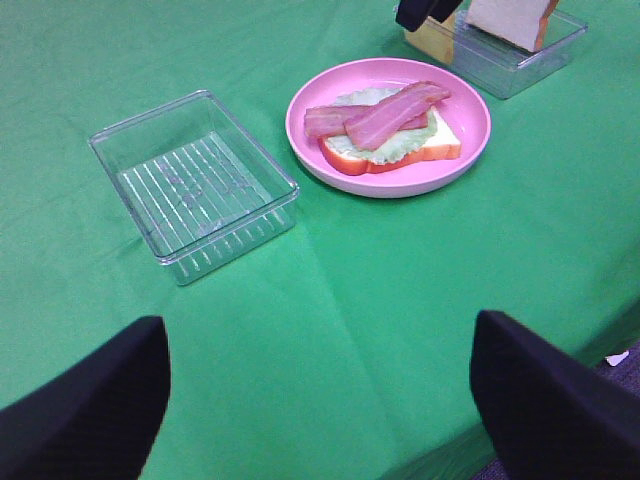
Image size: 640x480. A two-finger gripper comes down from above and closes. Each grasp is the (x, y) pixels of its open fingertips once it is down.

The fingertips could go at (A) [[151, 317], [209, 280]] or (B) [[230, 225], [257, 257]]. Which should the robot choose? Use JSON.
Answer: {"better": "B", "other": "misses"}

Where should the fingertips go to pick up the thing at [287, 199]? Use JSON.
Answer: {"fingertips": [[107, 230], [161, 206]]}

